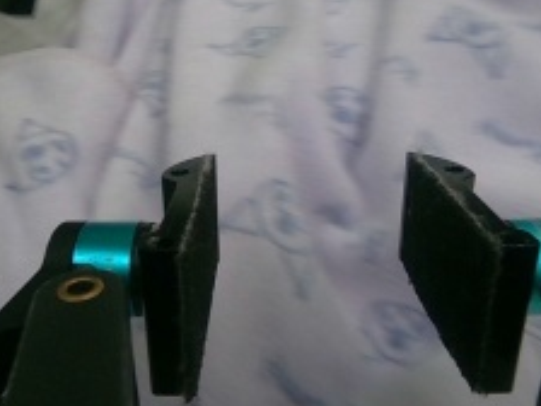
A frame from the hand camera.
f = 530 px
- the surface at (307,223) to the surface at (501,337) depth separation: 0.10m
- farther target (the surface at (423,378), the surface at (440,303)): the surface at (423,378)
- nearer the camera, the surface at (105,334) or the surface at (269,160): the surface at (105,334)
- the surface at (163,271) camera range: 0.07m
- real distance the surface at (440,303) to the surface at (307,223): 0.09m
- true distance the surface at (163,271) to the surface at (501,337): 0.05m
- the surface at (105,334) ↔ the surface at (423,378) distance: 0.11m
